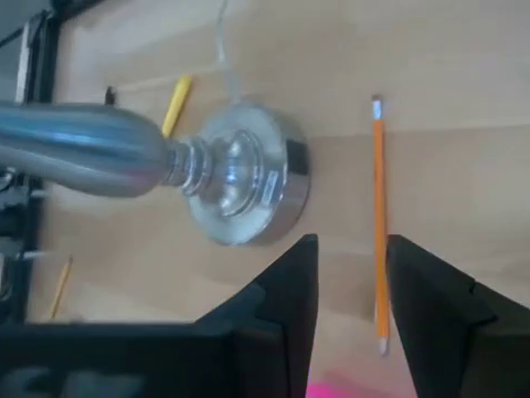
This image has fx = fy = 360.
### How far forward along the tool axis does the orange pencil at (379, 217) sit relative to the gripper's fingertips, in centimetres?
14.9 cm

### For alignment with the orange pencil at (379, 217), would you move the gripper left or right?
right

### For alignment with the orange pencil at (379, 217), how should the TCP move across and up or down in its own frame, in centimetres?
right: 3.4 cm, down: 5.0 cm

